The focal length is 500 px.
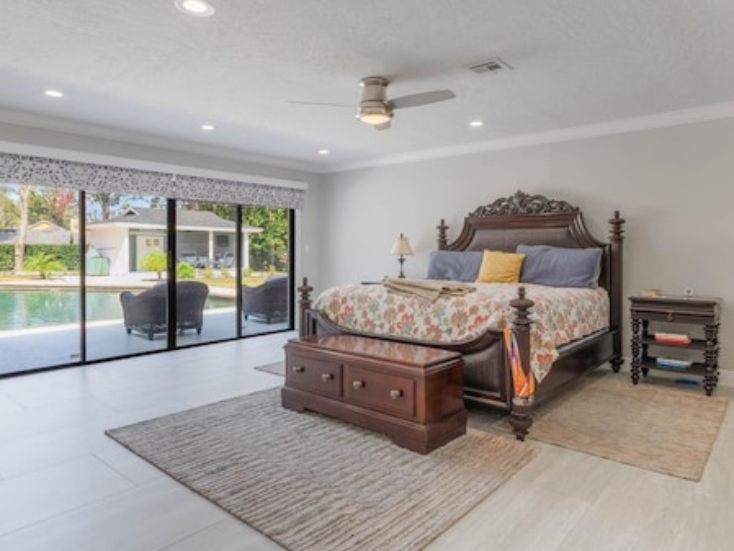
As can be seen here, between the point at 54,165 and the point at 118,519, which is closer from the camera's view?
the point at 118,519

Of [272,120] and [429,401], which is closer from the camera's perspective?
[429,401]

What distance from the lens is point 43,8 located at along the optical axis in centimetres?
267

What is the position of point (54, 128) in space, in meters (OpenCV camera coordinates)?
(-3.11, -1.48, 5.05)

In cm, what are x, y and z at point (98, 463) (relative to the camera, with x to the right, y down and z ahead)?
(-152, 107, 296)

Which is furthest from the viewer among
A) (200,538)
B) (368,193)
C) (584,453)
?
(368,193)

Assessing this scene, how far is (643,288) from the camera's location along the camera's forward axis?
4.83 meters

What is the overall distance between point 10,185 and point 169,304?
2.03 metres

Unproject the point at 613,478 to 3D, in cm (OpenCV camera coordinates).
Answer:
(134, 109, 266)

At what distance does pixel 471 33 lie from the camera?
9.37 feet

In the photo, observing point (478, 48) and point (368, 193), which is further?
point (368, 193)

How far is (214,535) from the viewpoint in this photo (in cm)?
223

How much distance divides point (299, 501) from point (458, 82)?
9.97 ft

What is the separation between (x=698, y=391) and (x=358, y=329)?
9.72ft

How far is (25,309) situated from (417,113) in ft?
14.5

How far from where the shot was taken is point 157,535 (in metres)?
2.24

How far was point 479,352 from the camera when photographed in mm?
3440

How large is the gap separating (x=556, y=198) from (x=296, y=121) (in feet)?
9.59

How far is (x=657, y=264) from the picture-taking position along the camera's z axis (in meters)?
4.73

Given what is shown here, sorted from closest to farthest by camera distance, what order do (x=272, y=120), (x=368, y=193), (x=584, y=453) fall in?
(x=584, y=453) < (x=272, y=120) < (x=368, y=193)

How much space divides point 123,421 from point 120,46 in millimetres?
2541

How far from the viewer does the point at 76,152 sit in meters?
5.17

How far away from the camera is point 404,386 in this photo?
122 inches
